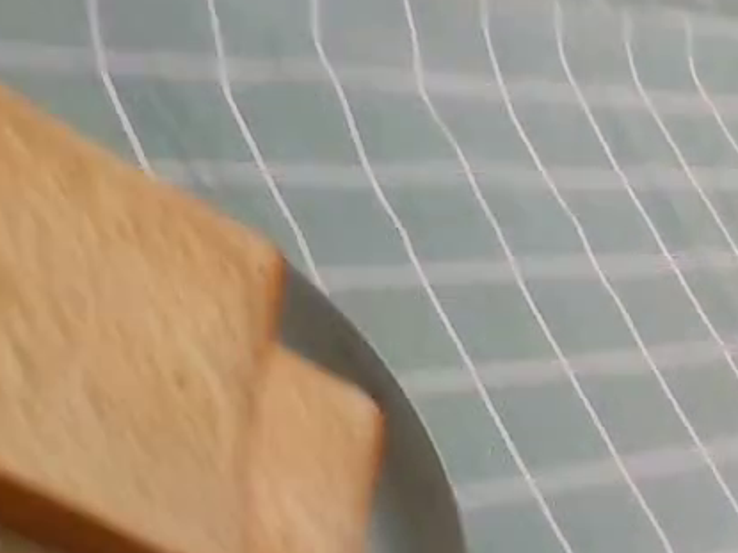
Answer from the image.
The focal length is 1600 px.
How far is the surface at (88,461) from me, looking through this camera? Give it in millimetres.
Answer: about 389 mm
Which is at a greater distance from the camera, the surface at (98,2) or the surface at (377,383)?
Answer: the surface at (98,2)
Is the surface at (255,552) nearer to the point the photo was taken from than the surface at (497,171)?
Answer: yes
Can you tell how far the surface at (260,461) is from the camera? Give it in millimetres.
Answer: about 433 mm
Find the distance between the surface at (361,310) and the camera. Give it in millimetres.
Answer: about 580 mm
